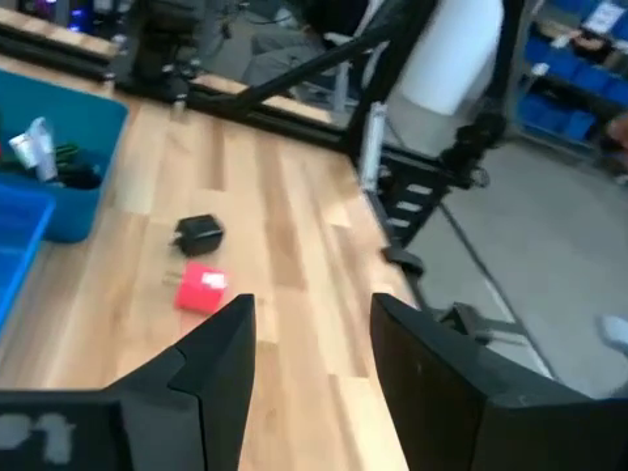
The depth offset of the surface at column 615, row 220 relative to the surface at column 189, row 259 is 13.6 ft.
Comparing the surface at column 614, row 378 with the surface at column 281, row 431, the object at greater depth is the surface at column 614, row 378.
Seen from the camera, of the surface at column 478, row 69 and the surface at column 37, row 166 the further one is the surface at column 478, row 69.
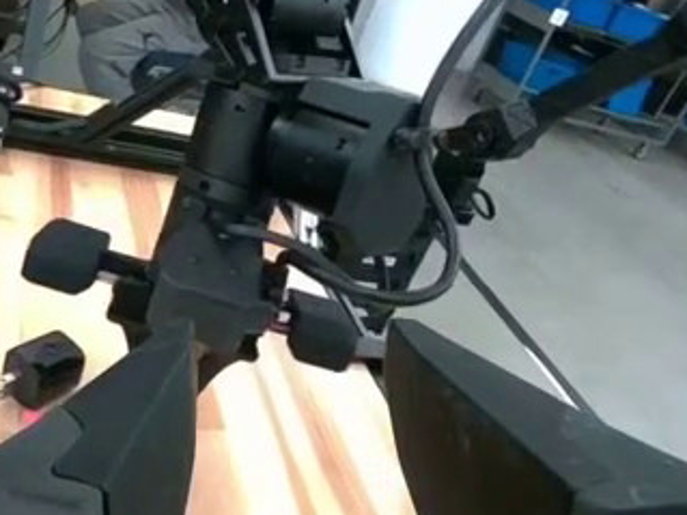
The depth offset of the surface at column 578, row 158 relative to the surface at column 403, row 378 is 17.6 ft.
Comparing the surface at column 629, row 11 with the surface at column 119, row 309, the object at greater depth is the surface at column 629, row 11.
Seen from the camera, of the surface at column 505, row 328 and the surface at column 481, row 160 the further one is the surface at column 505, row 328.
